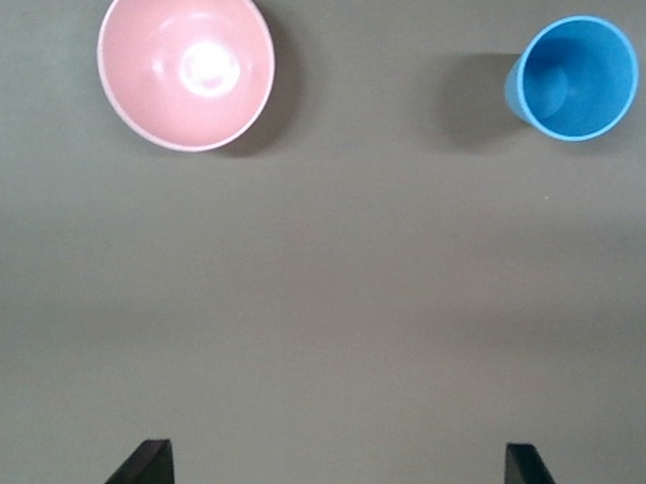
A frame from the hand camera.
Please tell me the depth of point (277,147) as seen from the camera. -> approx. 51.0 centimetres
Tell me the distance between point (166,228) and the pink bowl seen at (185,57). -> approx. 15.3 centimetres
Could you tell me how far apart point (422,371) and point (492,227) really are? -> approx. 15.5 centimetres
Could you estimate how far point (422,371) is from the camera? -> approx. 54.0 centimetres
